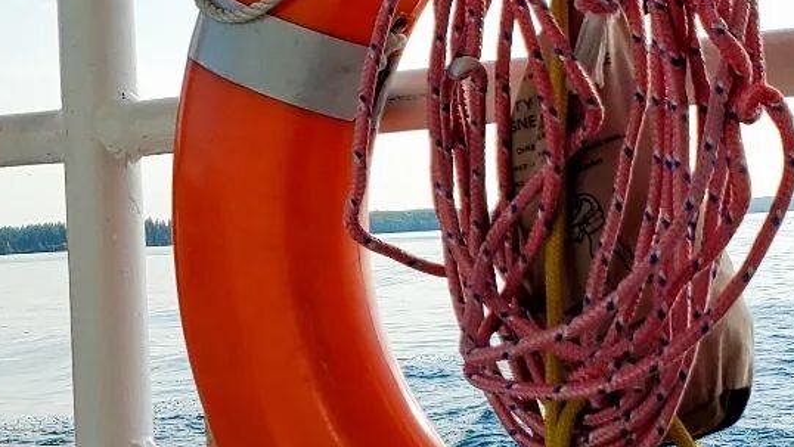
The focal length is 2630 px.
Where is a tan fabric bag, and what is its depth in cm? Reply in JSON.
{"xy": [589, 223], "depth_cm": 164.7}
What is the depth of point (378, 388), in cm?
182.2
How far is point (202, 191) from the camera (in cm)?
184.5
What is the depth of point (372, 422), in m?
1.810
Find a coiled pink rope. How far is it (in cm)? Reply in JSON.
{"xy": [667, 27], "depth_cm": 159.1}
